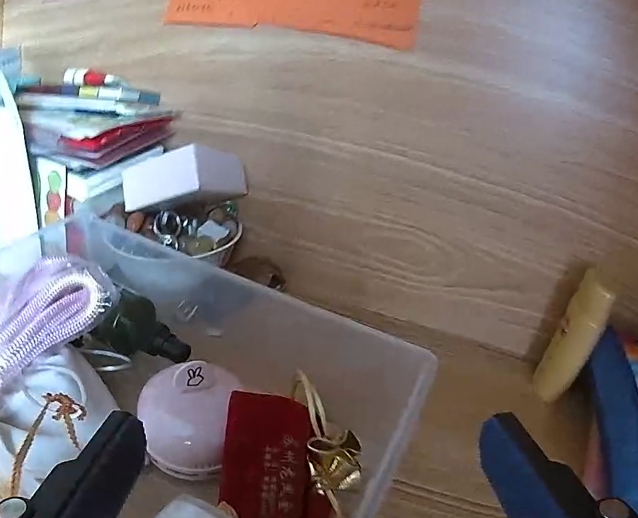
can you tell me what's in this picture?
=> a clear bin holding a red pouch, a round pink case and a purple cord sits by a wood-grain panel, with a stack of small items and a white box behind it and a yellowish tube off to the right.
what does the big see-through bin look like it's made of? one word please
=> plastic
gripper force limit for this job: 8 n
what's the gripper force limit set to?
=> 8 n
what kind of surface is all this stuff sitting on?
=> a light wood-grain surface
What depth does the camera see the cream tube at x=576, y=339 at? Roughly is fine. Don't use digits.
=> Ten inches.
